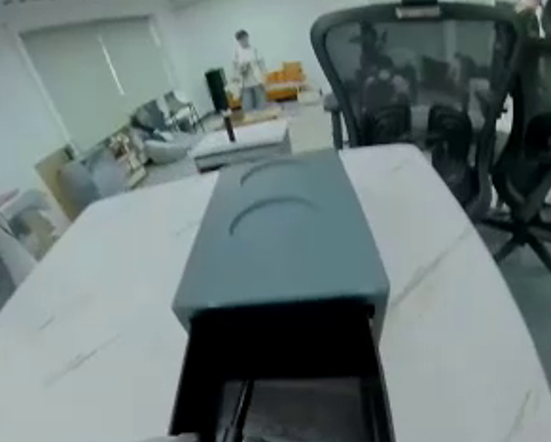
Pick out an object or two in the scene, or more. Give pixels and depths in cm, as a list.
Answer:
- teal box container (283, 238): 23.1 cm

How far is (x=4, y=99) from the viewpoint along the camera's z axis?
2161mm

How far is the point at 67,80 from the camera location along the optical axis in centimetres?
302.9

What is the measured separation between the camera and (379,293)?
172 mm

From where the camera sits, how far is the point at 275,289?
0.610 feet

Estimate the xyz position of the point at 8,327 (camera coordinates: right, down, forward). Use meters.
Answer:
(-0.401, 0.141, 0.295)

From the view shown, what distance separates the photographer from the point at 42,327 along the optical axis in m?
0.286

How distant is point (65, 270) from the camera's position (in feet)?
1.280

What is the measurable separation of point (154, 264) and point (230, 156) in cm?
156.3

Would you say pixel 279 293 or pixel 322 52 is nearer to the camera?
pixel 279 293

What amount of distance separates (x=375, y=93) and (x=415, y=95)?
0.103 m

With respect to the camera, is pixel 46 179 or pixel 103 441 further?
pixel 46 179

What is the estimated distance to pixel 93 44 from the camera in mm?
3492

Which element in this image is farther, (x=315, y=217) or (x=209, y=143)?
(x=209, y=143)

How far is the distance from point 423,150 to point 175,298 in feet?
2.743

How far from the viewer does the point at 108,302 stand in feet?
1.008

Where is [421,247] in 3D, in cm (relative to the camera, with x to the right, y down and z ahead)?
(15.5, 2.3, 29.5)

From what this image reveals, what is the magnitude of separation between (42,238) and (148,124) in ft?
12.204
